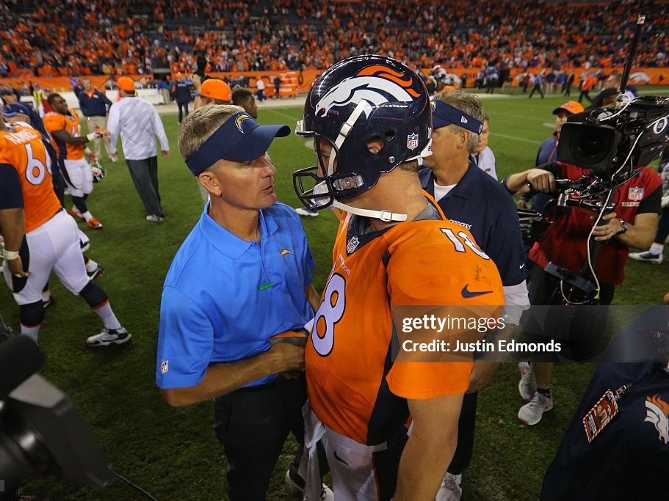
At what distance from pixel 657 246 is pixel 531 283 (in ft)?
13.6

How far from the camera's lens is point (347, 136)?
1.42 m

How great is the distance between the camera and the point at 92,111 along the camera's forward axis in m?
11.4

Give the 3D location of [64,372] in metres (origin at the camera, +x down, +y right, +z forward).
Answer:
(1.23, -2.72, 3.88)

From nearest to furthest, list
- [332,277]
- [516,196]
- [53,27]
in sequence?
[332,277] → [516,196] → [53,27]

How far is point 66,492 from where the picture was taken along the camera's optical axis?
2.76m

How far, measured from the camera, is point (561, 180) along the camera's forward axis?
2.81 m

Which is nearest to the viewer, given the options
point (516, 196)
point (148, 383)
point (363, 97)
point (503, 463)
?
point (363, 97)

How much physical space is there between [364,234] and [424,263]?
0.37m

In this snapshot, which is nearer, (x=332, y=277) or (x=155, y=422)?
(x=332, y=277)

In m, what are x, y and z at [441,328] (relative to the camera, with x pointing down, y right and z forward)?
(0.22, 0.31, 1.16)

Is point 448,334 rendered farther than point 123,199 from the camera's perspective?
No

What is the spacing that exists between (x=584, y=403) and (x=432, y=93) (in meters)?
7.27

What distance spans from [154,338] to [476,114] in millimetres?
3935

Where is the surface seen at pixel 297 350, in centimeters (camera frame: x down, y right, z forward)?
(51, -19, 199)

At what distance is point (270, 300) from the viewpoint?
2064 millimetres

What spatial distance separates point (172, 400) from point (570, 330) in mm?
3034

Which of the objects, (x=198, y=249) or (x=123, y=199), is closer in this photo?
(x=198, y=249)

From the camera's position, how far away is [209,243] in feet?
6.26

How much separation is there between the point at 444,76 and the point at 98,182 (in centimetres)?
881

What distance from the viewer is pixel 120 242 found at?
22.5ft

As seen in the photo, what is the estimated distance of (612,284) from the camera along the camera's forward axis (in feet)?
11.0

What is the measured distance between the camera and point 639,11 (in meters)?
2.96
